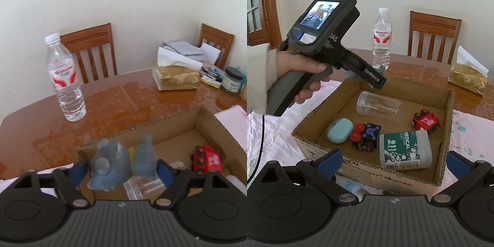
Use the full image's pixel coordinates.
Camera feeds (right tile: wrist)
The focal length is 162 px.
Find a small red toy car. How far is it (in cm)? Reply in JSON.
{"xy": [425, 121], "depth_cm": 32.2}
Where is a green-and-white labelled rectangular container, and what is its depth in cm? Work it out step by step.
Location: (405, 149)
Edges: (379, 154), (430, 147)
Size in the image = sqrt((430 - 379)^2 + (154 - 147)^2) = 51 px
Physical size: about 8.3 cm
Distance = focal length * physical size / size in the image = 162 * 8.3 / 51 = 26.4 cm
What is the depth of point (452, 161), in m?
0.12
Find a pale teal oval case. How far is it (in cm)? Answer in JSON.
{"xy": [339, 130], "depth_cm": 30.2}
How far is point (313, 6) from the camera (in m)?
0.16
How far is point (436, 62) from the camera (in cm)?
64.1
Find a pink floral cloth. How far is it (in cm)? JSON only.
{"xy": [483, 139], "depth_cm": 34.6}
